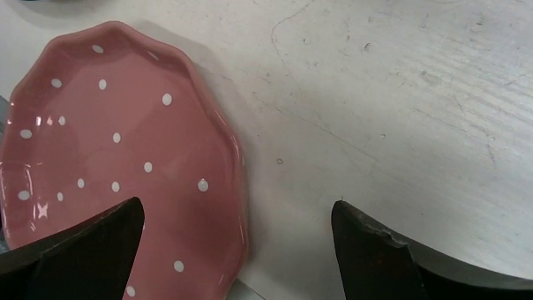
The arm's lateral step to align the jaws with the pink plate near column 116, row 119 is 3.0 in to the left.
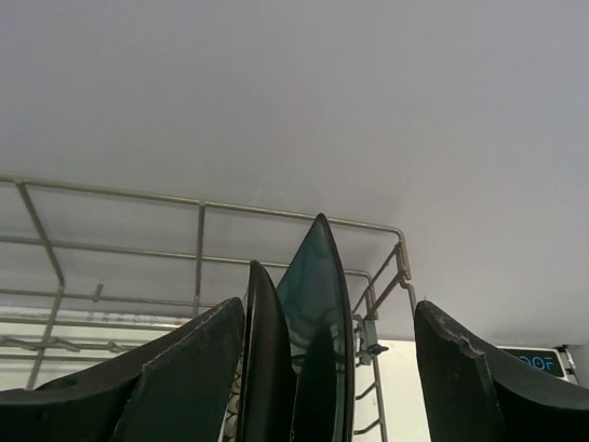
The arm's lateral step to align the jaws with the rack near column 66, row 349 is 8.8 in to the left.
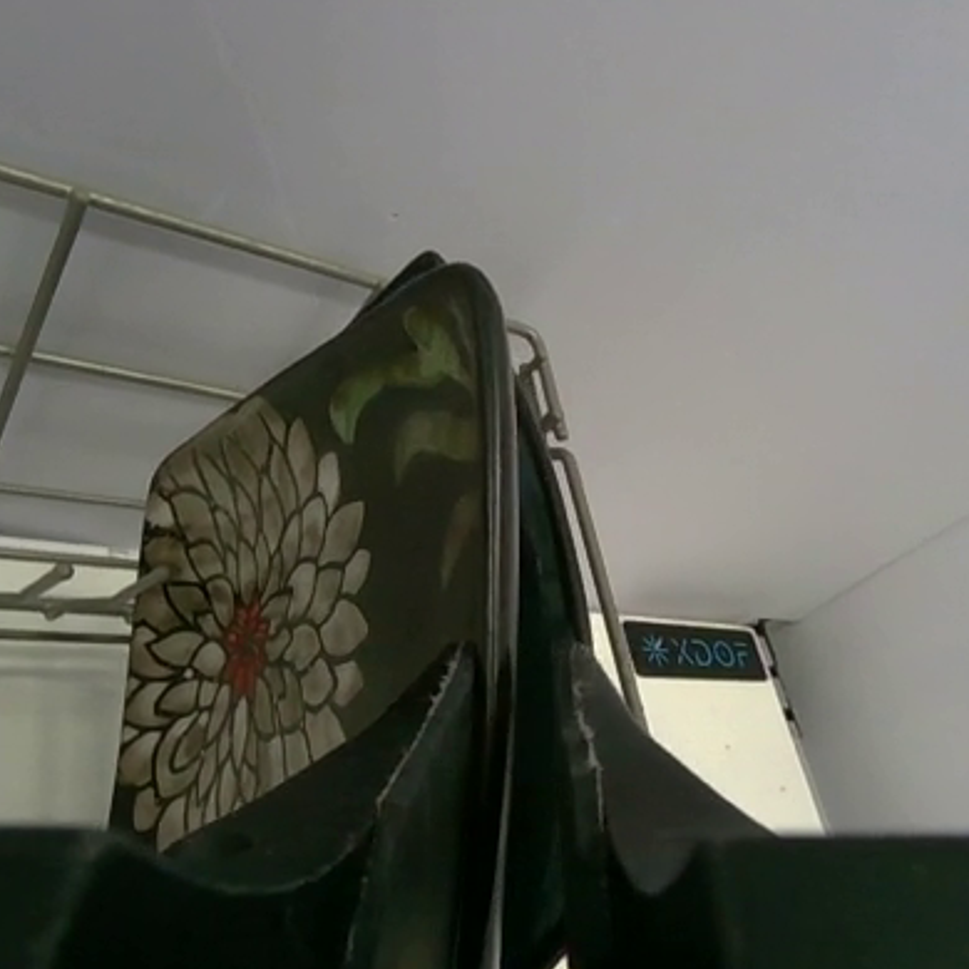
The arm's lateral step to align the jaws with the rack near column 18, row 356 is 6.2 in to the left.
